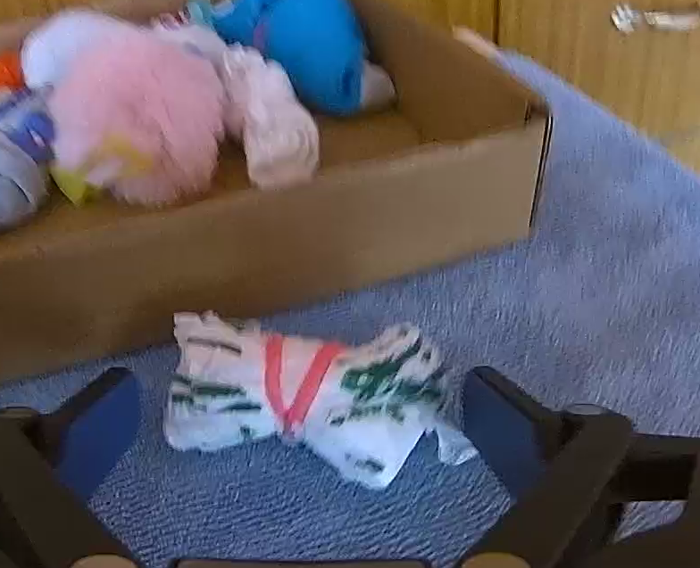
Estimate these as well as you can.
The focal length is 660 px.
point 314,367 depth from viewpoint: 6.0 inches
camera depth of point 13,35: 11.6 inches
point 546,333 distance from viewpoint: 7.3 inches
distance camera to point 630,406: 6.5 inches
